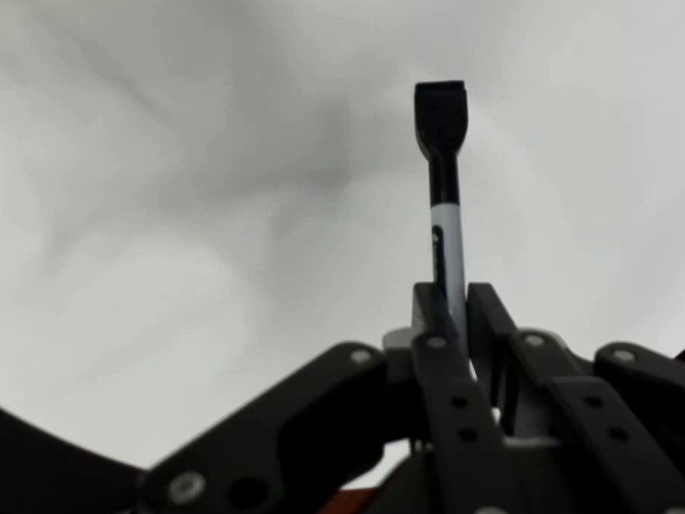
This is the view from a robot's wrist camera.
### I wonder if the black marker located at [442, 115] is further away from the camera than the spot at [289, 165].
nope

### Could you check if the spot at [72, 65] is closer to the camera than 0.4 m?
yep

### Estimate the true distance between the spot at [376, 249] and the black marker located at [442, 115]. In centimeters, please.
14.6

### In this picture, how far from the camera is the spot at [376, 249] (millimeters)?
321

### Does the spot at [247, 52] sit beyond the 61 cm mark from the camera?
nope

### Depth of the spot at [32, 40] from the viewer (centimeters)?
27.2

